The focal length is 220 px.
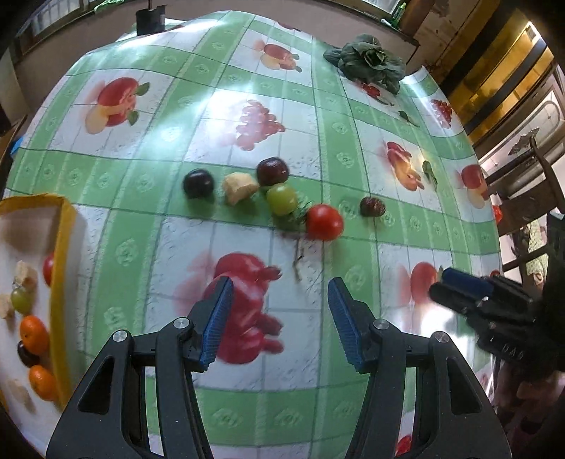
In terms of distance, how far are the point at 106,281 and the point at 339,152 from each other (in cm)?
27.9

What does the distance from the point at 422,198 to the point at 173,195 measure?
0.31m

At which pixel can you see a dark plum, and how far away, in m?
(272,171), 0.184 m

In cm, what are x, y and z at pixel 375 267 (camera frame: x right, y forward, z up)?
(9.4, 19.8, -3.6)

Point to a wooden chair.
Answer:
[533, 203]

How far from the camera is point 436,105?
352 millimetres

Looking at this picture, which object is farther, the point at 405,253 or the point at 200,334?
the point at 405,253

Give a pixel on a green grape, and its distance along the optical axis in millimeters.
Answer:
(282,198), 177 millimeters

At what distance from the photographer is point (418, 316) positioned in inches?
7.47

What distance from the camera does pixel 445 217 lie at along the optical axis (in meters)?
0.26

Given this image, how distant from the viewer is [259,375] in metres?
0.14

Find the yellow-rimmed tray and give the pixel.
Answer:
(65, 268)

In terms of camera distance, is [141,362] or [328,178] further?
[328,178]

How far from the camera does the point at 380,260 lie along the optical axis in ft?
0.67

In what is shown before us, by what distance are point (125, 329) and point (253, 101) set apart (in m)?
0.29

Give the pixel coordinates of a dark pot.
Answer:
(150,19)

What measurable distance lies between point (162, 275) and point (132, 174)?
109 mm

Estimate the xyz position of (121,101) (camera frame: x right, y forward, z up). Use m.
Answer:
(-0.197, 0.180, 0.161)

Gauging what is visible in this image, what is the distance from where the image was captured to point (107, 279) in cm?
13.8

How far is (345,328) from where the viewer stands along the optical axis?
8.5cm

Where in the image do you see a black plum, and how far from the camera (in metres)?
[197,183], 0.169 metres

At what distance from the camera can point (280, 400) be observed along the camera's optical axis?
0.14 metres
